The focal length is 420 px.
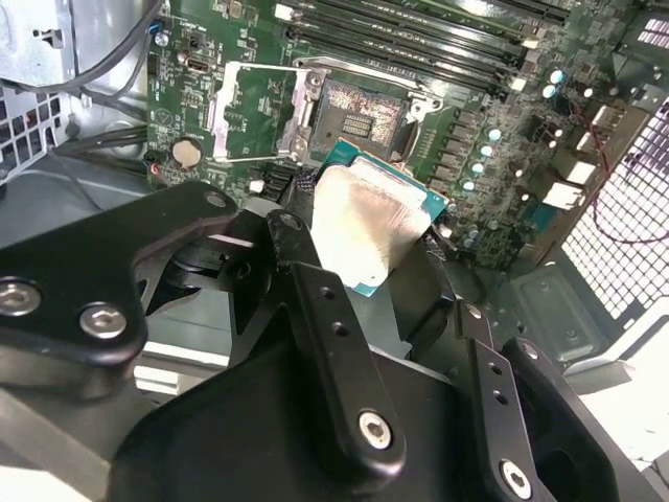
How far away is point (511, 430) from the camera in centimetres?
7.6

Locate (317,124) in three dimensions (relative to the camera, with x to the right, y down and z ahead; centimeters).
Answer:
(-1.0, -8.5, 28.4)

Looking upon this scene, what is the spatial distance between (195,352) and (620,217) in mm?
259

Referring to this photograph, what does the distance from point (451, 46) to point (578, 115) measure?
0.101 metres

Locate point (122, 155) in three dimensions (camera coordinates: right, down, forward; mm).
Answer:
(-164, -73, 322)

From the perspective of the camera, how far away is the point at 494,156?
11.79 inches

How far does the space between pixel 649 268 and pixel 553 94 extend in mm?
122

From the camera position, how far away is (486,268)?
354 millimetres

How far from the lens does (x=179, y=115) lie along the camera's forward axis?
28.7cm

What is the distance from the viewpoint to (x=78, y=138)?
1.033 feet

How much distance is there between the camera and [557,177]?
0.285 meters

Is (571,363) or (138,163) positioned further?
(138,163)

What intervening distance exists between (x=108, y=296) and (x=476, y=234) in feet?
1.027

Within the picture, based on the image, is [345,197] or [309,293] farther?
[345,197]

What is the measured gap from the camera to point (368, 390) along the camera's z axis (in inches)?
2.66

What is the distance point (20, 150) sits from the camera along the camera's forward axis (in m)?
0.259

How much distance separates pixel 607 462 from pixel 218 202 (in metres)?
0.102

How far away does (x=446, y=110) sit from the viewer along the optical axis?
281mm

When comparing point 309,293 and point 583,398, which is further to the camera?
point 583,398

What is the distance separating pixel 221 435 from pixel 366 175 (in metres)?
0.097

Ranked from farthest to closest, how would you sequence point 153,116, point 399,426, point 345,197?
point 153,116 > point 345,197 > point 399,426

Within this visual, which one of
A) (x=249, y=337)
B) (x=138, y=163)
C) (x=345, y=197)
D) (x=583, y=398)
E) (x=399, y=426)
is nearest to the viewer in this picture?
(x=399, y=426)

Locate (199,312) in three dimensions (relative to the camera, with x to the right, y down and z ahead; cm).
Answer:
(-7.6, 3.6, 23.6)
